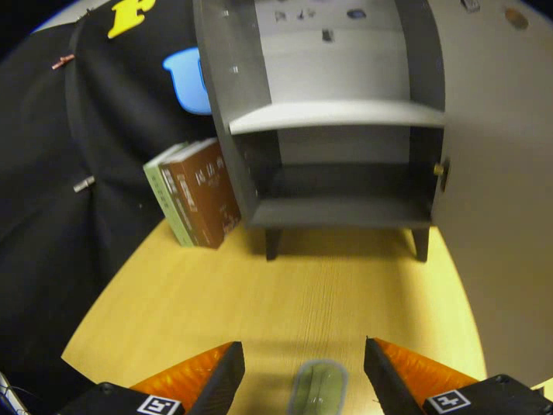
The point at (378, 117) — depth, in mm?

326mm

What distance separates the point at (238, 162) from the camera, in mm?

434mm

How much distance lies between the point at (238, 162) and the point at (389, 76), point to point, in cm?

43.3cm

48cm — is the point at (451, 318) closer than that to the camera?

yes

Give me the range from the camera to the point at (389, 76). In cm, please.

49.3cm

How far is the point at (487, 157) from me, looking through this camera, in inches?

7.7in

